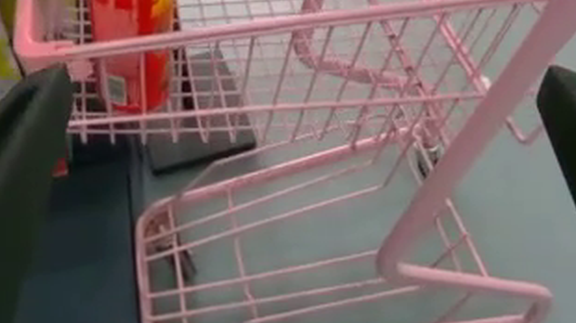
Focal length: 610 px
point (461, 260) distance from viewpoint	1145 mm
point (238, 310) distance from viewpoint	1059 mm
point (523, 312) distance from viewpoint	1035 mm
point (563, 268) distance from viewpoint	1152 mm
point (249, 164) distance from viewpoint	1260 mm
point (110, 208) distance from viewpoint	1030 mm
